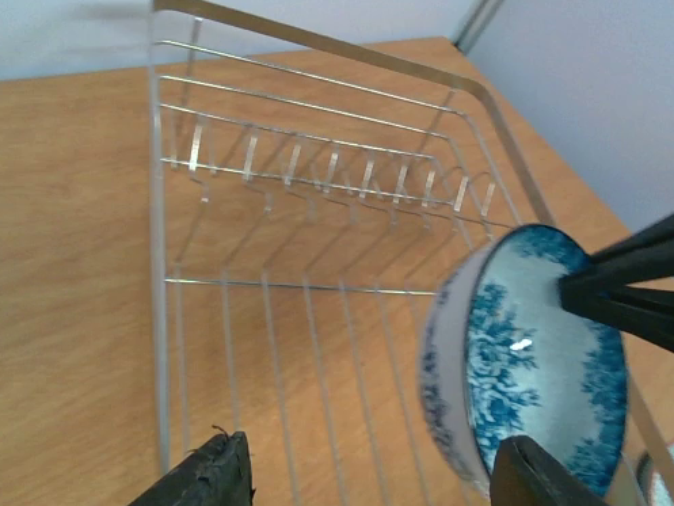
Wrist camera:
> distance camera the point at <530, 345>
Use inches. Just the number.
9.8
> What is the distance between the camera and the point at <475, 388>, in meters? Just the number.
0.237
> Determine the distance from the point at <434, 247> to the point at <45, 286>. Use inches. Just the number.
13.0
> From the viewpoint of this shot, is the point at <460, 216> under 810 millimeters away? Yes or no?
yes
